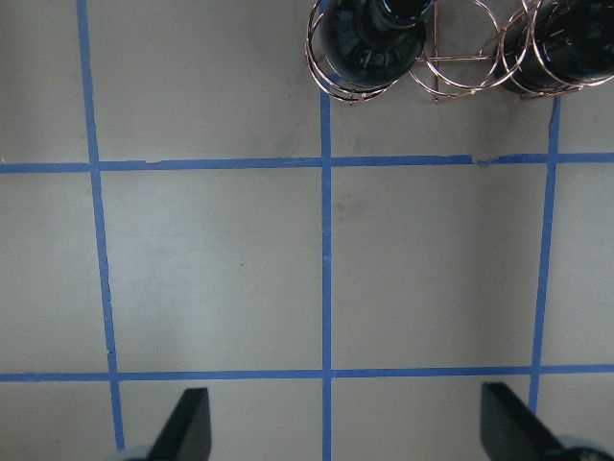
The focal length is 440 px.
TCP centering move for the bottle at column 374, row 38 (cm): 2.7 to the right; 16.3 up
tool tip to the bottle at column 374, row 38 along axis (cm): 11.9
